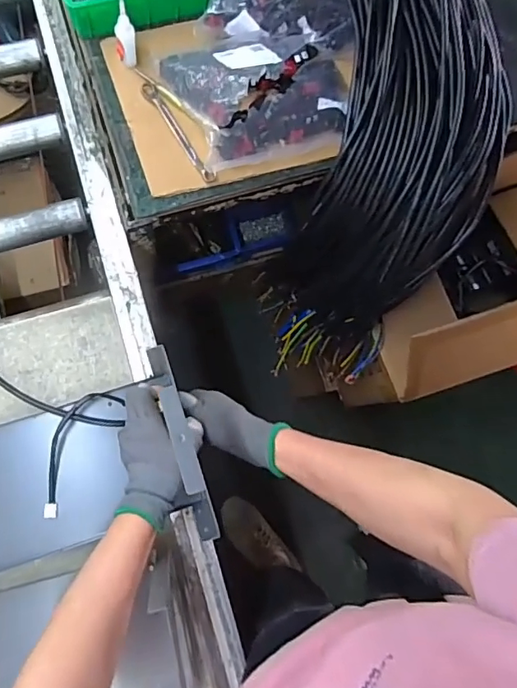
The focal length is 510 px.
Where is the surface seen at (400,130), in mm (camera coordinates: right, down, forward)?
(198, -306, 713)

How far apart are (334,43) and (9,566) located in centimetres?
85.0

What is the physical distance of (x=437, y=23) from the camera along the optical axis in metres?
0.725

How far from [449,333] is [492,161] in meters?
0.272

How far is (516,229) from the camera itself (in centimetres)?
110.3

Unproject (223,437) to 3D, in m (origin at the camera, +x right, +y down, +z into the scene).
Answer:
(-0.042, 0.096, 0.572)

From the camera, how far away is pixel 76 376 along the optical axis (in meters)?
0.635

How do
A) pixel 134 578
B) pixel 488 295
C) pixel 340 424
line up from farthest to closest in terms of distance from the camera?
1. pixel 340 424
2. pixel 488 295
3. pixel 134 578

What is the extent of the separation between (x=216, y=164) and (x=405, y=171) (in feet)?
0.879

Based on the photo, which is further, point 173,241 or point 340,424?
point 340,424

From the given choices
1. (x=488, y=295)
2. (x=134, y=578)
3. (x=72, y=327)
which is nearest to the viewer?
(x=134, y=578)

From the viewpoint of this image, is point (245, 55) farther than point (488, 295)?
No

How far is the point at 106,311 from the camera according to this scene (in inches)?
25.84

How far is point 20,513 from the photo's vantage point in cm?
58.4

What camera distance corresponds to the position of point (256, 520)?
133.3cm

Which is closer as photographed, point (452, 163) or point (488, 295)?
point (452, 163)

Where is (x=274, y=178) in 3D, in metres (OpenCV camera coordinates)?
(0.022, -0.244, 0.715)

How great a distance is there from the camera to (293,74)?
0.704 m

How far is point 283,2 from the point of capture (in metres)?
0.714

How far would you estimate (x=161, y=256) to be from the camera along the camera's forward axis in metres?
1.071

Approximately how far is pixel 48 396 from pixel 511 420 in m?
1.097

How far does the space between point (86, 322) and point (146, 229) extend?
0.161m

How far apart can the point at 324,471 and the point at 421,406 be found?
827 mm
